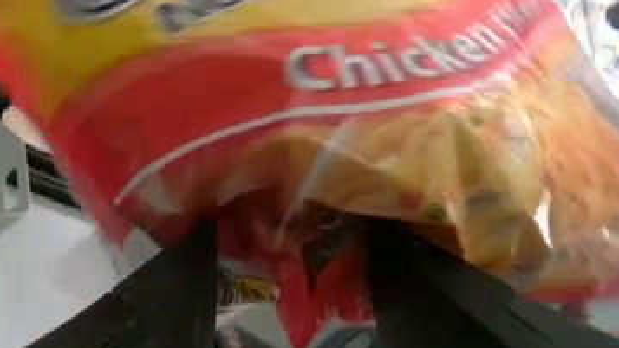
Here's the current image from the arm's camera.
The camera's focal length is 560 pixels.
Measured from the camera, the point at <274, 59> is 3.8in away.
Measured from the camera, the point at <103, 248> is 26.6in away.
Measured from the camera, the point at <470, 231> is 3.9in away.
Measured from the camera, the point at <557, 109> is 4.8in away.
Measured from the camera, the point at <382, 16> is 4.3in away.
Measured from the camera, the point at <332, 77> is 3.9in away.
